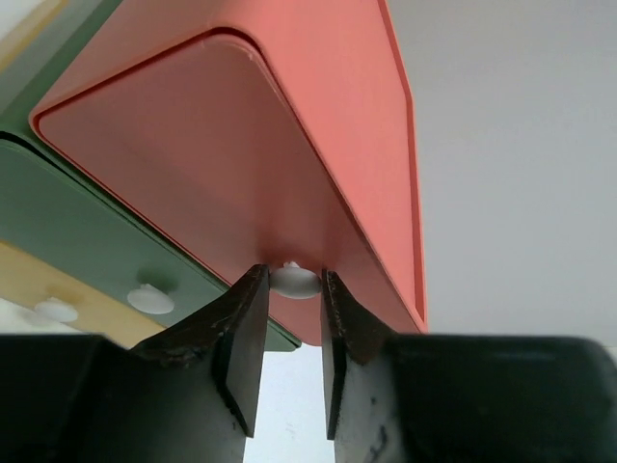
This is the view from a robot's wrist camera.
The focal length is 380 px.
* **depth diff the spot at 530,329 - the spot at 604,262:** 24.9 centimeters.
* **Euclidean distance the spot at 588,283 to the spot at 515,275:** 12.4 centimeters.
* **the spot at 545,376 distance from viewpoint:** 3.2 centimeters.
